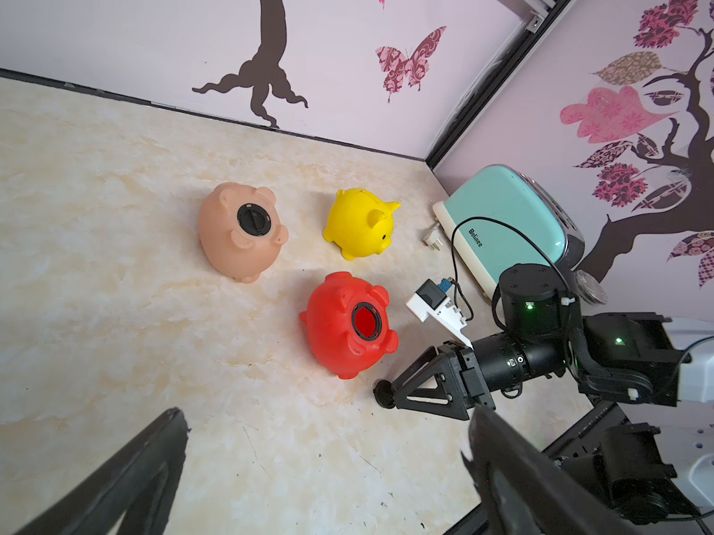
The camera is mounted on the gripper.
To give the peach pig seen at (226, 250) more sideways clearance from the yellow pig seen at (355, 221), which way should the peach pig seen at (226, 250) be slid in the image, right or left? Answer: left
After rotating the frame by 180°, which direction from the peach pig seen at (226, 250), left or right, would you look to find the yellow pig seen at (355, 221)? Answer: left
